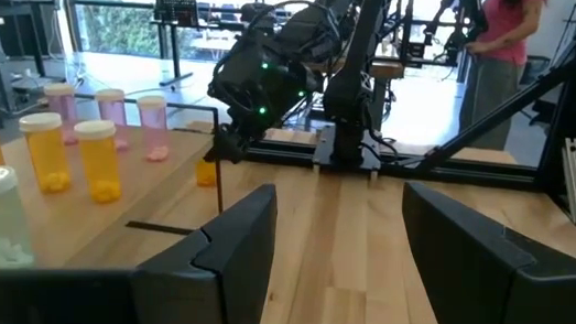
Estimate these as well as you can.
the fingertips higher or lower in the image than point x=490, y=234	higher
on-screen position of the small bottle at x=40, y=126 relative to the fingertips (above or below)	above
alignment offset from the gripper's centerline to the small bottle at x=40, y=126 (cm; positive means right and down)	[-21.0, 2.8]
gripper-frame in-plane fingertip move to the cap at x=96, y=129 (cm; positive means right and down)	[-16.3, 2.7]
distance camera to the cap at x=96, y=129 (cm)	25.7
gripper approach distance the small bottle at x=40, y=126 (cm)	15.4
